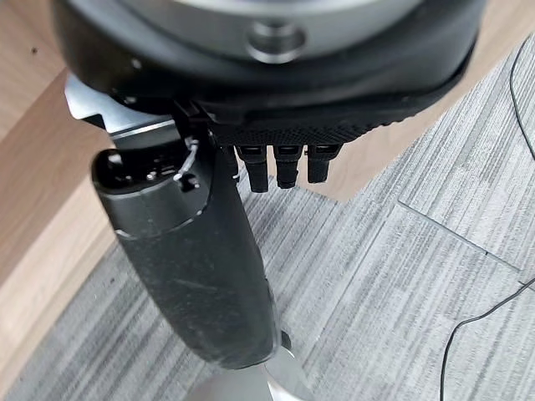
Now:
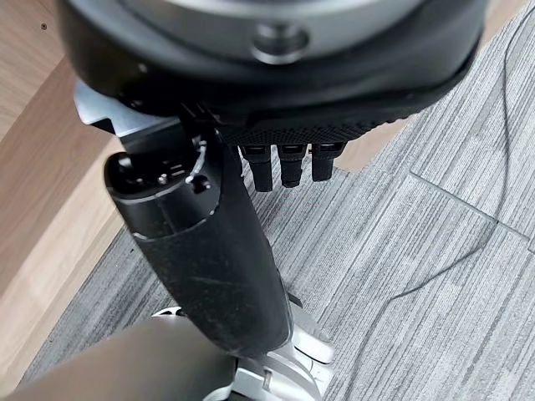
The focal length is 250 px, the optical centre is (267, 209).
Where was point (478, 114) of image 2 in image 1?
[463, 146]
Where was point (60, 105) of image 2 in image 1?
[44, 129]
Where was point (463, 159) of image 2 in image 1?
[450, 190]
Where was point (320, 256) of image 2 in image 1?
[309, 288]
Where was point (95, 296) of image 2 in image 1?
[69, 329]
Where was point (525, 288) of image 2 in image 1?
[517, 321]
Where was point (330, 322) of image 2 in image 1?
[320, 359]
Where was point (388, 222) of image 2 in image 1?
[377, 252]
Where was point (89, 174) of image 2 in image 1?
[70, 199]
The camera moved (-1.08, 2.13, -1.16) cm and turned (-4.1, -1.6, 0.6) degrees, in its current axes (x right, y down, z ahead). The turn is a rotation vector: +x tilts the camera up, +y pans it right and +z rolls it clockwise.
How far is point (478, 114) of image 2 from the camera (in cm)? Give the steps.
In image 1: (463, 146)
Lens distortion: small
Corrected for the turn = (463, 146) rotated by (4.1, 1.6, -0.6) degrees = (478, 123)
Shift in y = 123 - 114 = 9 px, too small to triangulate
Estimated depth ≈ 53.3 cm
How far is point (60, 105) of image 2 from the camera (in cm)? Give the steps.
In image 1: (44, 129)
Lens distortion: small
Corrected for the turn = (44, 129) rotated by (4.1, 1.6, -0.6) degrees = (50, 113)
Shift in x = 50 - 60 = -10 px
Pixels from centre = 50 - 267 = -217 px
Depth = (focal length · move right - pixels from centre · move ahead) / shift = (250 · (-1.08) - (-217) · (-1.16)) / (-10) = (-270 - 251.72) / (-10) = -521.72 / (-10) = 52.2 cm
